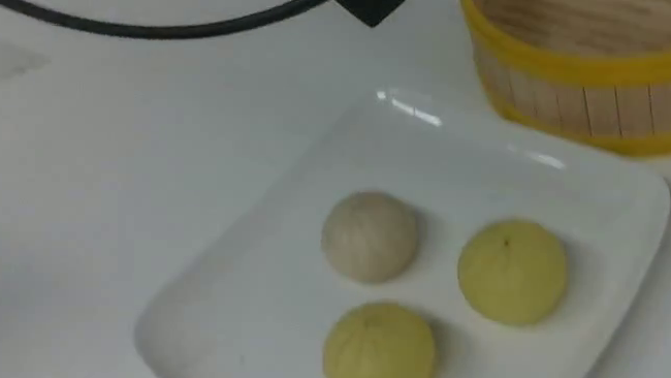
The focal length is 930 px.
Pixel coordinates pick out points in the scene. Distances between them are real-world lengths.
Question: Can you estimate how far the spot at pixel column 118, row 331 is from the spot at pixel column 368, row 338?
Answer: ~18.5 centimetres

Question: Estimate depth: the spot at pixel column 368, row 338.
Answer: ~43.4 centimetres

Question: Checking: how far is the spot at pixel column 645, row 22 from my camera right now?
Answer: ~56.4 centimetres

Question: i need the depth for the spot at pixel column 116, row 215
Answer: ~63.5 centimetres

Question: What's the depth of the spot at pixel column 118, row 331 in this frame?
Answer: ~55.7 centimetres

